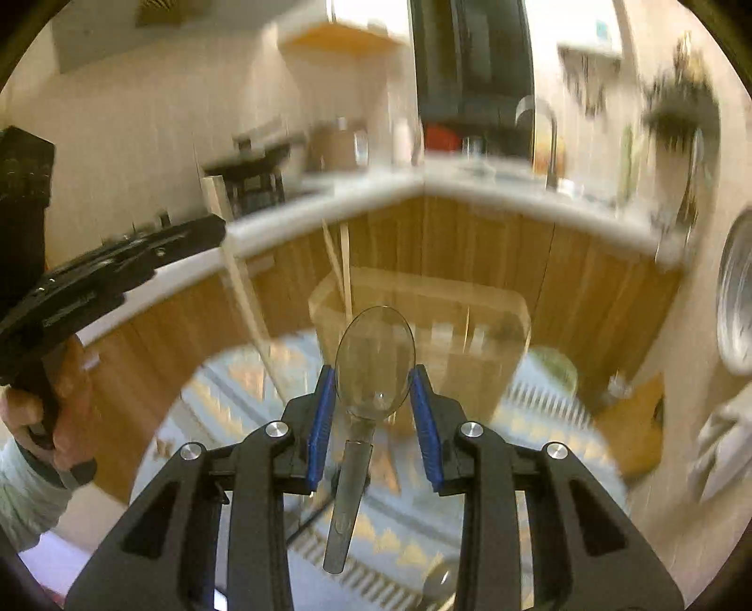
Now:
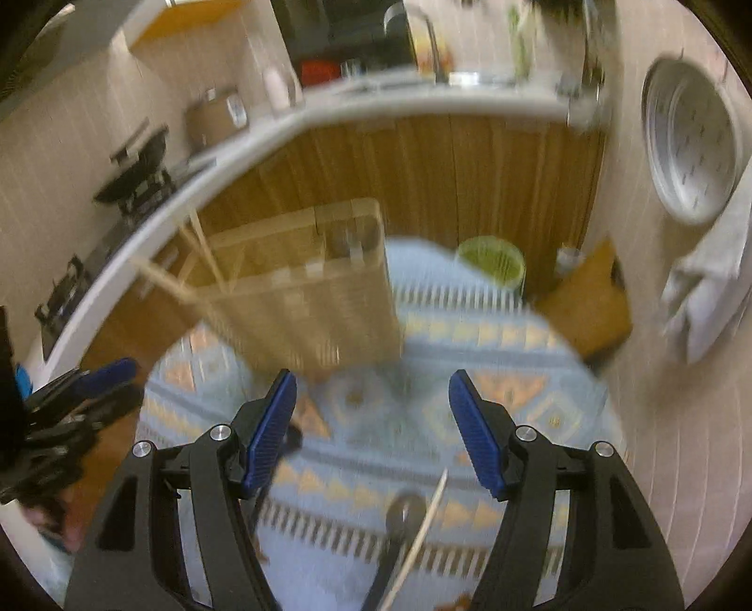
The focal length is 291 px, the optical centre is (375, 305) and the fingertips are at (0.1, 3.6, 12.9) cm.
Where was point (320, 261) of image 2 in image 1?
[448, 332]
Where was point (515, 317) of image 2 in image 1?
[581, 430]
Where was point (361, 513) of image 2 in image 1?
[404, 568]
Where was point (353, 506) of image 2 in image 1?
[398, 560]
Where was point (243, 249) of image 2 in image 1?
[383, 295]
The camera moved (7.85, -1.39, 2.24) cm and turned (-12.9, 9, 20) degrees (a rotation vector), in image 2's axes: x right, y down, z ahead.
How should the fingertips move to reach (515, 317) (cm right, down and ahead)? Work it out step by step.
In image 1: (581, 430)
Lens distortion: too large to triangulate
Depth ≈ 30.6 cm
Right of the camera ≈ 16.0 cm
Down from the camera ≈ 1.4 cm
Offset = (right, down, depth) - fingertips = (16.0, 1.4, 30.6) - (0.1, 3.6, 12.9) = (15.9, -2.2, 17.7) cm
Between the fingers? no
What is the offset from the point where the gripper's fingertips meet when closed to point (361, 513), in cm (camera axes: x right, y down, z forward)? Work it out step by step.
In image 1: (404, 568)
Lens distortion: too large to triangulate
Depth ≈ 21.1 cm
Right of the camera ≈ -1.3 cm
Down from the camera ≈ 18.6 cm
Offset = (right, down, depth) - fingertips = (-1.3, 18.6, 21.1) - (0.1, 3.6, 12.9) = (-1.4, 15.0, 8.2) cm
Between the fingers? no
